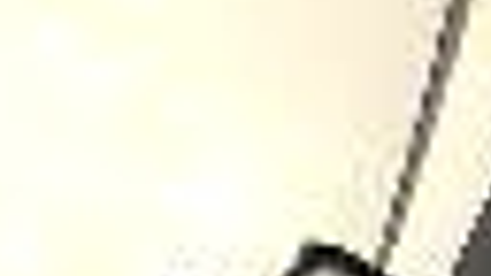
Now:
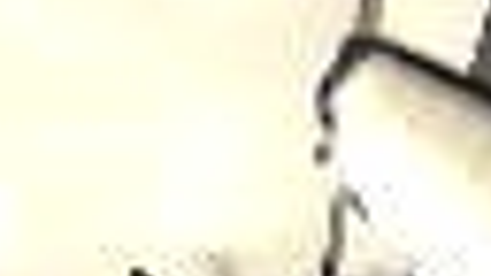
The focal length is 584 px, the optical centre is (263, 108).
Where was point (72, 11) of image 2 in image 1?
[178, 55]
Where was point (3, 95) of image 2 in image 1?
[92, 124]
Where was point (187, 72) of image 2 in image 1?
[272, 117]
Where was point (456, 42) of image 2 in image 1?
out of view
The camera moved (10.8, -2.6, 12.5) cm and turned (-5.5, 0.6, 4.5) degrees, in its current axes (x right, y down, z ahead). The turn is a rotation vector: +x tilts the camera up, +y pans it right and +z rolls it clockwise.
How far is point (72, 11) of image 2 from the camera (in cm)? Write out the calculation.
In image 1: (178, 55)
Lens distortion: too large to triangulate
Depth: about 77.6 cm
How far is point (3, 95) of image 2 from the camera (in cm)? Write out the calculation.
In image 1: (92, 124)
Lens distortion: too large to triangulate
Depth: about 95.1 cm
